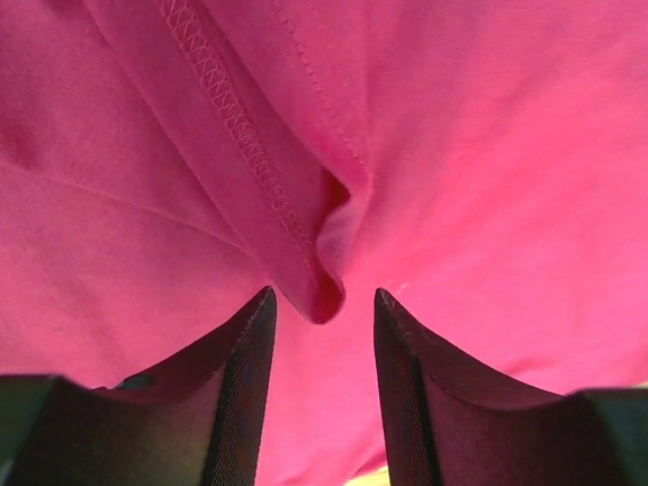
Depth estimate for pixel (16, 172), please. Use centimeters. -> approx. 11.8 cm
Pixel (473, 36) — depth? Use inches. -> approx. 5.0 in
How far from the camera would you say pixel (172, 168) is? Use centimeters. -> approx. 12.6 cm
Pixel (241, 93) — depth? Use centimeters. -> approx. 11.8 cm
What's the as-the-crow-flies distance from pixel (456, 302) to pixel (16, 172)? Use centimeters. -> approx. 17.5 cm
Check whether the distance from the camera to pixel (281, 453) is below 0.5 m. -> yes
